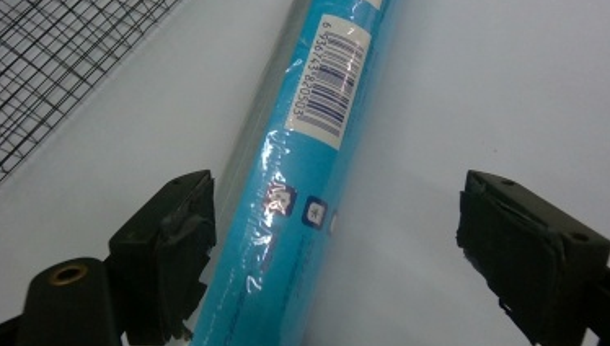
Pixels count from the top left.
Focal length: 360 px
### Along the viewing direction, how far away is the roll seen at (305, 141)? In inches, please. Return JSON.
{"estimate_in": 5.6}

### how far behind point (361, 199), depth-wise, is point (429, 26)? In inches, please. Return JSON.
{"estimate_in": 1.2}

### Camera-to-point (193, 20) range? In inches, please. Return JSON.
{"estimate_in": 10.0}

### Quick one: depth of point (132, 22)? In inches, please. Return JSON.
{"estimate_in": 10.3}

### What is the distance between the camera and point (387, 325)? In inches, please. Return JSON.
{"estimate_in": 6.5}

